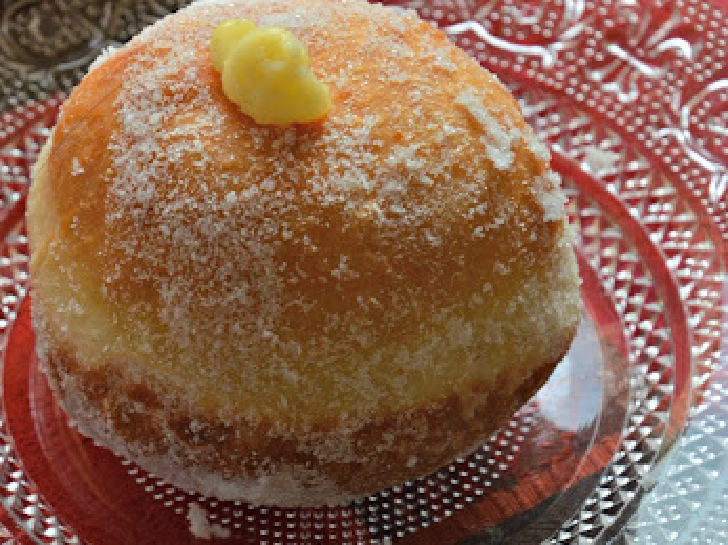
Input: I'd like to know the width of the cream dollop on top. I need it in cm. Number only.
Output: 1.3
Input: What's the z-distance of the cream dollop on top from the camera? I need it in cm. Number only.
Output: 34.4
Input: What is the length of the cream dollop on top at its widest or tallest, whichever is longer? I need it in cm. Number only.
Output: 2.1
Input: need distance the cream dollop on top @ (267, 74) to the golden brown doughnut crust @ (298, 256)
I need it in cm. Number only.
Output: 2.8
